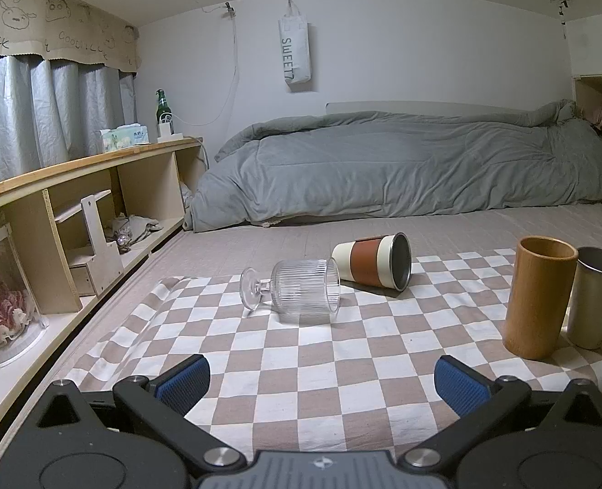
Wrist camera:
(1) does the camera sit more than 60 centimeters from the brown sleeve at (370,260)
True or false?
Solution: False.
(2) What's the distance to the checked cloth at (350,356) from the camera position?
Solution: Somewhere near 34.9 centimeters.
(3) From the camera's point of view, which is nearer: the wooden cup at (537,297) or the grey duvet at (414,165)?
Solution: Pretty sure it's the wooden cup.
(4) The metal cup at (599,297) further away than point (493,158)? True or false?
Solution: False.
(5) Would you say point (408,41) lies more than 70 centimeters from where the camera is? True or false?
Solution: True.
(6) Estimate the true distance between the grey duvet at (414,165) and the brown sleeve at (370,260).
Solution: I'd say 79.5 centimeters.
